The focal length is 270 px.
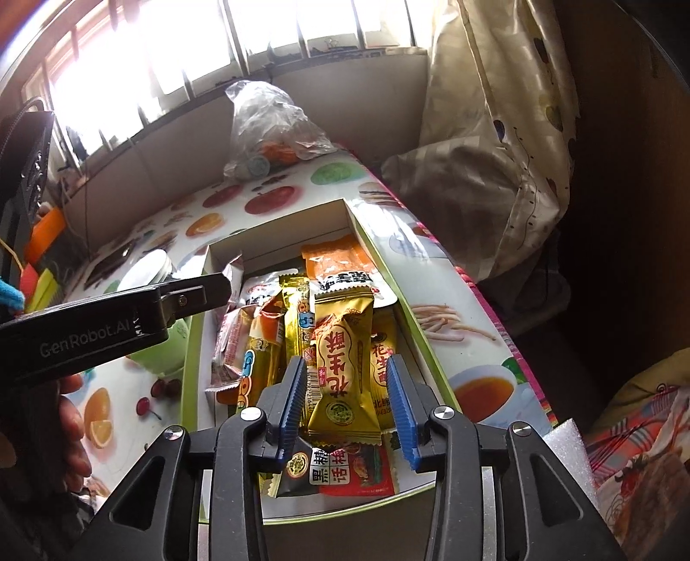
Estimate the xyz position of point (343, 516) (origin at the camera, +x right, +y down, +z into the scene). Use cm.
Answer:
(0.0, 9.2, 8.2)

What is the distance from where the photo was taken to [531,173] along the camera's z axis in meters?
0.359

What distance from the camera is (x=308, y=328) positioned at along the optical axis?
16.5 centimetres

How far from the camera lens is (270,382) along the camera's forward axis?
14.5 cm

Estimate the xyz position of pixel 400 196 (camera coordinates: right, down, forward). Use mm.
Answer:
(129, -220, 565)

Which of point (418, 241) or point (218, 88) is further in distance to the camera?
point (218, 88)

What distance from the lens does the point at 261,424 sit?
74 mm

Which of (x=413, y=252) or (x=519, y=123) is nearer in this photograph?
(x=413, y=252)

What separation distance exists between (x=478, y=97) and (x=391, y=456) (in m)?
0.673

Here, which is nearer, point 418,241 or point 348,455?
point 348,455

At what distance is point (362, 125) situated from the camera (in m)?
0.549

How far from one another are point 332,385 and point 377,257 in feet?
0.323

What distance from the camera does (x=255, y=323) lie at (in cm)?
16.7

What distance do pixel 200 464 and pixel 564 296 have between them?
751 mm

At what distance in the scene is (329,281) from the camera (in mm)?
172

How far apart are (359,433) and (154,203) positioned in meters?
0.718

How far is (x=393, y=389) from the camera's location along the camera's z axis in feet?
0.327
